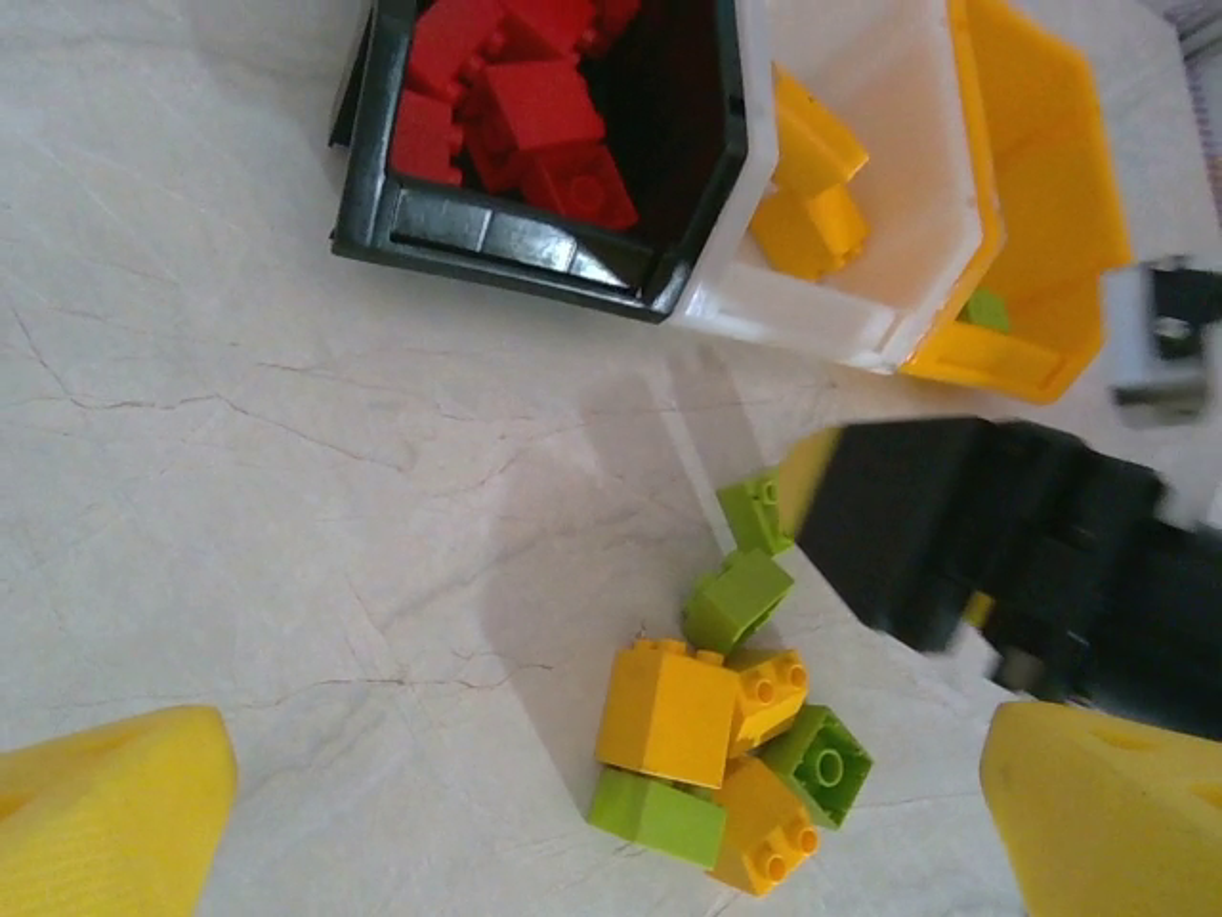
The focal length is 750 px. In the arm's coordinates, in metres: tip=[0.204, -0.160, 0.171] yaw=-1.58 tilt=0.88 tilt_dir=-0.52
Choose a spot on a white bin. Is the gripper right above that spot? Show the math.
White bin: pixel (898, 115)
Where the gripper would land: (336, 706)
Gap right in the image: about 0.207 m
Gap up in the image: about 0.249 m
Image right, in the arm's axes = (cos(yaw), sin(yaw)) = (cos(-1.58), sin(-1.58)) = (-0.009, -1.000)
Image up, in the arm's axes = (-sin(yaw), cos(yaw)) = (1.000, -0.009)
Move = gap right * image right + gap up * image up = 0.207 * (-0.009, -1.000) + 0.249 * (1.000, -0.009) = (0.247, -0.209) m
Target = tip + move = (0.204, -0.160) + (0.247, -0.209) = (0.451, -0.369) m
Length of the move = sqrt(0.247^2 + (-0.209)^2) = 0.324 m
Lined up (within 0.02 m)? 0.324 >= 0.02, so no
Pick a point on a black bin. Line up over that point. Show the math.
Black bin: pixel (506, 237)
Where the gripper would land: (336, 706)
Gap right in the image: about 0.031 m
Gap up in the image: about 0.144 m
Image right, in the arm's axes = (cos(yaw), sin(yaw)) = (cos(-1.58), sin(-1.58)) = (-0.009, -1.000)
Image up, in the arm's axes = (-sin(yaw), cos(yaw)) = (1.000, -0.009)
Move = gap right * image right + gap up * image up = 0.031 * (-0.009, -1.000) + 0.144 * (1.000, -0.009) = (0.144, -0.032) m
Target = tip + move = (0.204, -0.160) + (0.144, -0.032) = (0.348, -0.192) m
Length of the move = sqrt(0.144^2 + (-0.032)^2) = 0.148 m
Lined up already (within 0.02 m)? 0.148 >= 0.02, so no
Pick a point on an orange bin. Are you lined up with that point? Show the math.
Orange bin: pixel (1051, 155)
Where the gripper would land: (336, 706)
Gap right in the image: about 0.327 m
Gap up in the image: about 0.273 m
Image right, in the arm's axes = (cos(yaw), sin(yaw)) = (cos(-1.58), sin(-1.58)) = (-0.009, -1.000)
Image up, in the arm's axes = (-sin(yaw), cos(yaw)) = (1.000, -0.009)
Move = gap right * image right + gap up * image up = 0.327 * (-0.009, -1.000) + 0.273 * (1.000, -0.009) = (0.270, -0.329) m
Target = tip + move = (0.204, -0.160) + (0.270, -0.329) = (0.474, -0.489) m
Length of the move = sqrt(0.270^2 + (-0.329)^2) = 0.426 m
Lined up (within 0.02 m)? 0.426 >= 0.02, so no
